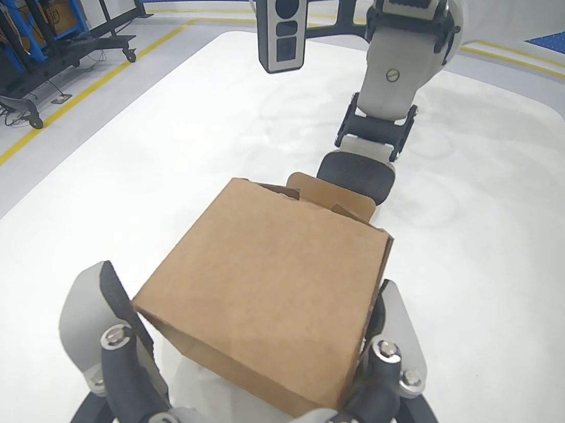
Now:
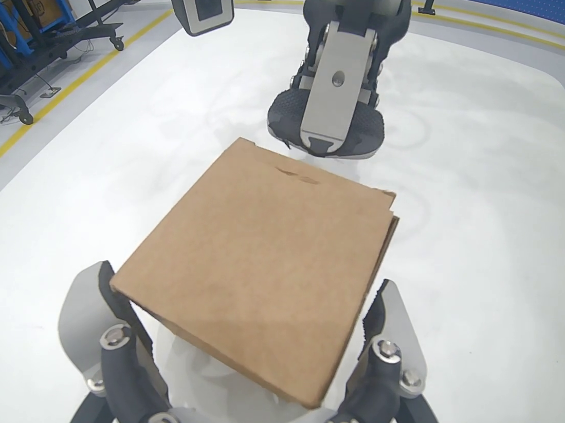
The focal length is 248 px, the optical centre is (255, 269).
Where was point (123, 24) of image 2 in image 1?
[135, 37]
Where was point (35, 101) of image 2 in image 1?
[46, 107]
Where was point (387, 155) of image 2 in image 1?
[395, 182]
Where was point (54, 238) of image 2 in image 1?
[77, 247]
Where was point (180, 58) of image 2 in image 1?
[200, 79]
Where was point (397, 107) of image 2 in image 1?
hidden
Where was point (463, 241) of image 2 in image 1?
[466, 266]
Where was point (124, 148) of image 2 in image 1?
[146, 163]
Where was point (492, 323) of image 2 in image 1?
[493, 344]
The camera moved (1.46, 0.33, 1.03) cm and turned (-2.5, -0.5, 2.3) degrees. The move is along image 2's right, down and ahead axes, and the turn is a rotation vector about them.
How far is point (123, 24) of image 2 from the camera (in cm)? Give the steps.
In image 1: (135, 37)
Lens distortion: too large to triangulate
Estimated depth ≈ 207.7 cm
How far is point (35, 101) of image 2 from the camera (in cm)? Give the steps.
In image 1: (46, 107)
Lens distortion: too large to triangulate
Estimated depth ≈ 154.3 cm
